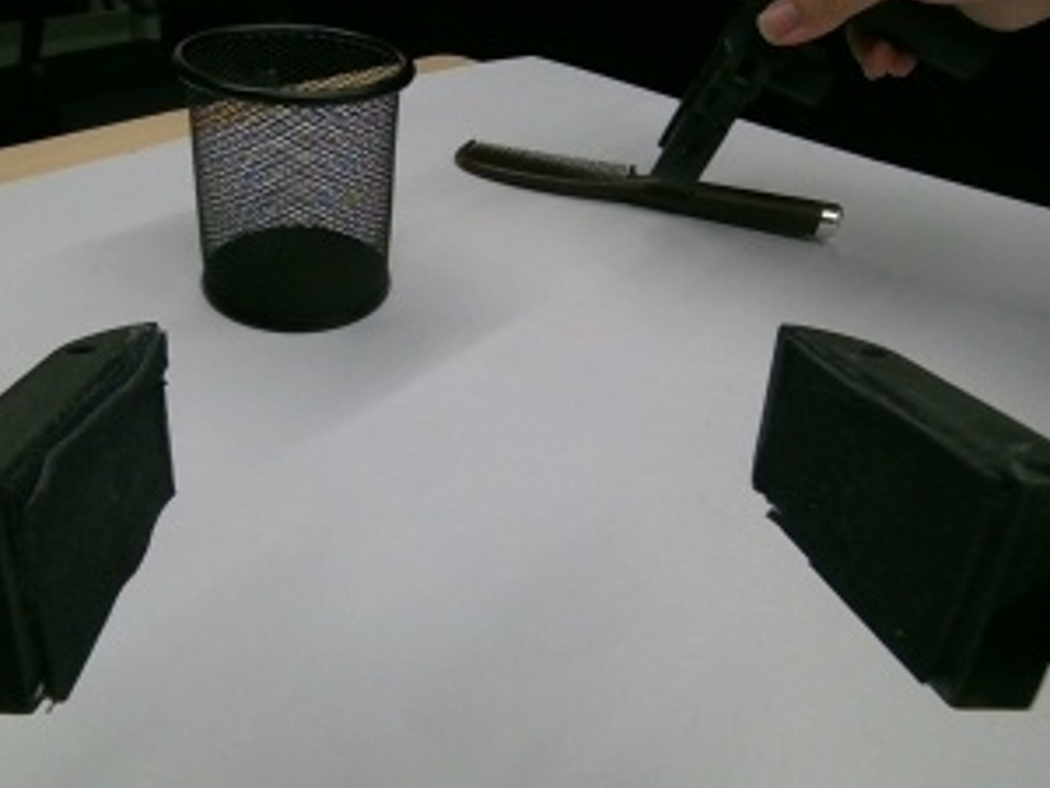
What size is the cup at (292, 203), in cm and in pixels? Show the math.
Actual span ≈ 12.8 cm
Opposite edges: (292, 26), (292, 330)
Apparent span = 330 − 26 = 304 px
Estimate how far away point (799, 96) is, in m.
0.365
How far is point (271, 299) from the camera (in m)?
0.305
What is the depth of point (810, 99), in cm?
36.6
